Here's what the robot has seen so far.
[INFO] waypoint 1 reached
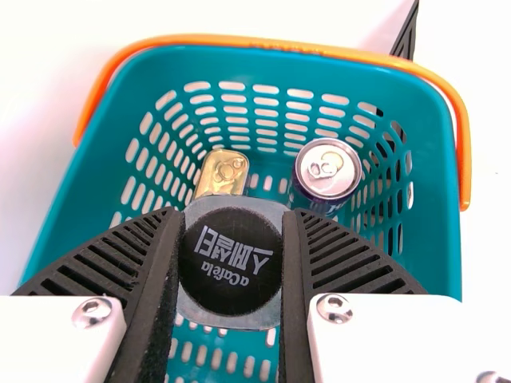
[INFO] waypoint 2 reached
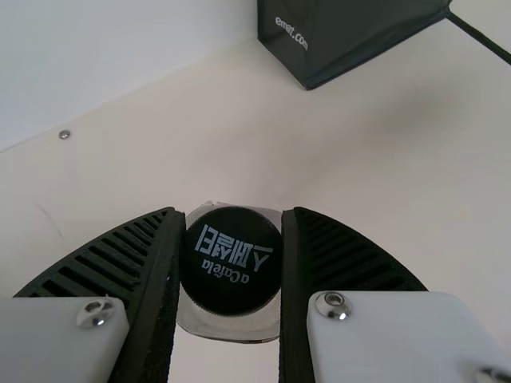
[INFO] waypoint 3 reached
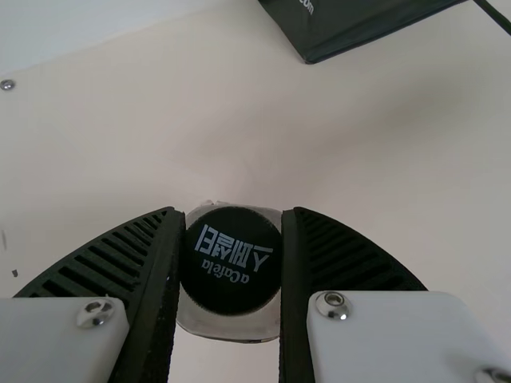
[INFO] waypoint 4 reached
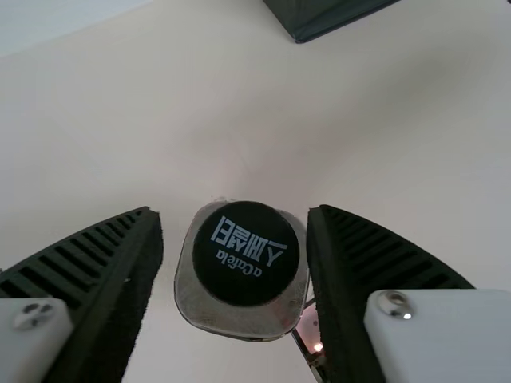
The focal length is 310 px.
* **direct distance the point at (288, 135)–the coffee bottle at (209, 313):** 8.8 in
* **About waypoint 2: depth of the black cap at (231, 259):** 4.3 in
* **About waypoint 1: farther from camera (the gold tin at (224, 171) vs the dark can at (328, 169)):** The gold tin
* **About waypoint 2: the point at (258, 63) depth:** 18.3 in
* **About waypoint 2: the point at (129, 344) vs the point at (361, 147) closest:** The point at (129, 344)
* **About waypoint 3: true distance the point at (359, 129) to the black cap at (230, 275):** 11.3 in
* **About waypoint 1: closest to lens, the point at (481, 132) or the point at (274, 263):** The point at (274, 263)
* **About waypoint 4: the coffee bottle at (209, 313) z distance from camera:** 4.8 in
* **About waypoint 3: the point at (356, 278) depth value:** 3.3 in
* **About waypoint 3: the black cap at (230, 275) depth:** 4.3 in
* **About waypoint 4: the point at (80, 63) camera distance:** 13.1 in
